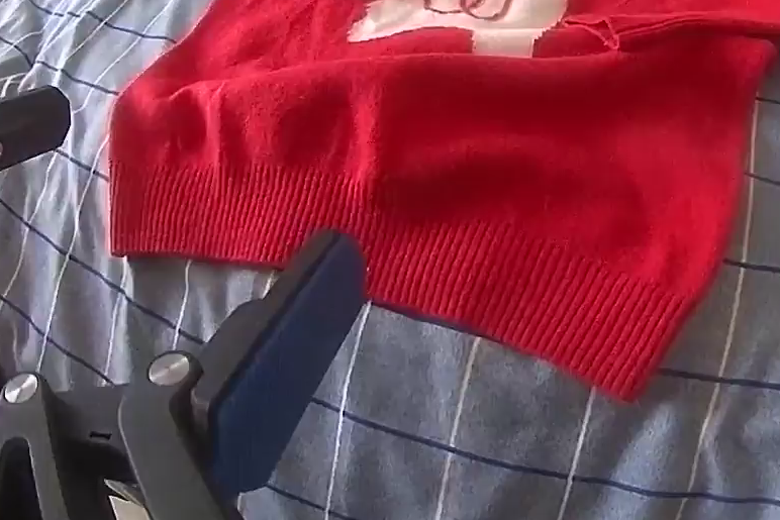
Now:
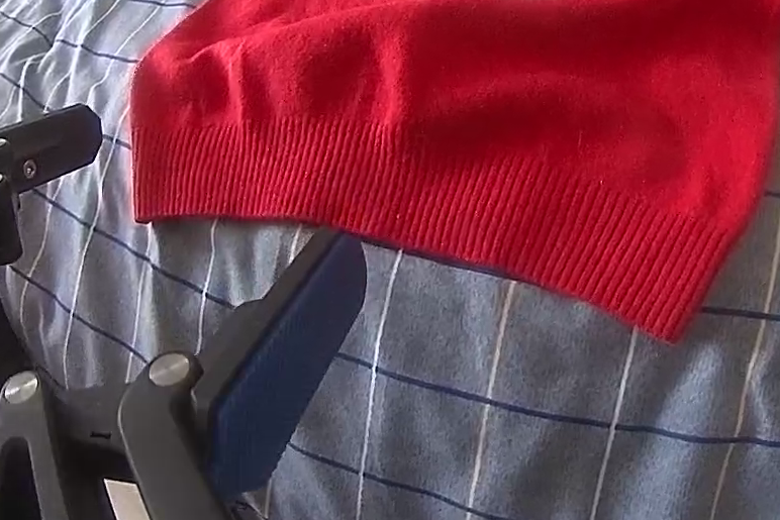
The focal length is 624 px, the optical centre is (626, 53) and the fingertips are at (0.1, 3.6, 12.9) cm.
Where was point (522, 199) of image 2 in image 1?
[489, 259]
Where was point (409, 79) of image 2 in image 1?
[383, 135]
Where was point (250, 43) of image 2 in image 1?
[229, 87]
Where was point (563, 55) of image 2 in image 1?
[534, 117]
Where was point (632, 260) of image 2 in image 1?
[593, 323]
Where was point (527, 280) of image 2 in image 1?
[491, 337]
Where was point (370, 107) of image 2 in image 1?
[343, 160]
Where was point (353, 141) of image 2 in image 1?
[325, 193]
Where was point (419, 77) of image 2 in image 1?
[393, 133]
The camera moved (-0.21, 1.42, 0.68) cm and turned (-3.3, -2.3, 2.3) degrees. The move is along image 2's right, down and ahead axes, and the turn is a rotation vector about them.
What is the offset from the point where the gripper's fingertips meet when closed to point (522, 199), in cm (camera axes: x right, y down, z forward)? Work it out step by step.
Same point in image 1: (489, 259)
Lens distortion: too large to triangulate
Depth by eye ≈ 23.8 cm
Right of the camera ≈ -4.1 cm
Down from the camera ≈ 5.7 cm
From the fingertips = (right, down, depth) − fingertips = (-4.1, 5.7, 23.8) − (0.1, 3.6, 12.9) = (-4.2, 2.1, 10.9) cm
If I closed now, would that point be between the fingertips? no
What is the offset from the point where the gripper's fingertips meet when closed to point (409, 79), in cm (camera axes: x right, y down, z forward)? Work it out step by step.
Same point in image 1: (383, 135)
Lens distortion: too large to triangulate
Depth by eye ≈ 25.0 cm
Right of the camera ≈ -9.1 cm
Down from the camera ≈ 1.1 cm
From the fingertips = (right, down, depth) − fingertips = (-9.1, 1.1, 25.0) − (0.1, 3.6, 12.9) = (-9.2, -2.5, 12.1) cm
If I closed now, would that point be between the fingertips? no
